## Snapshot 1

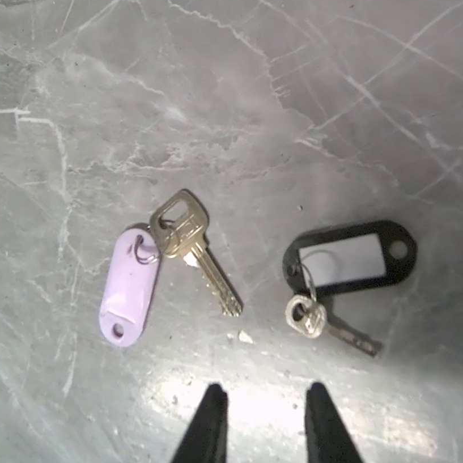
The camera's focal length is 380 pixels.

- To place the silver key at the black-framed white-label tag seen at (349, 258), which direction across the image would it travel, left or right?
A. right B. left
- A
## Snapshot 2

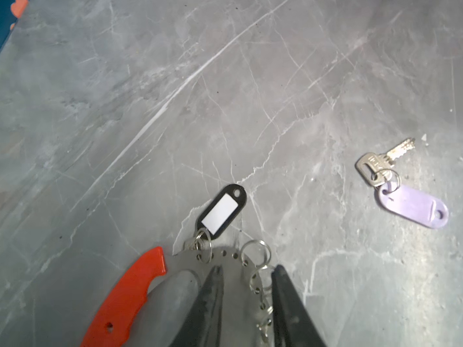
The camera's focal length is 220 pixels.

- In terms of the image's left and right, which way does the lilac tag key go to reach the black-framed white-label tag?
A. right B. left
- B
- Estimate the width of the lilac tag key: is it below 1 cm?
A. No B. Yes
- A
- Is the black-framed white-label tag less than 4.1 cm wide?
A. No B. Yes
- B
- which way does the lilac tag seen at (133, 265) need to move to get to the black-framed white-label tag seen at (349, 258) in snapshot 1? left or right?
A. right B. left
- A
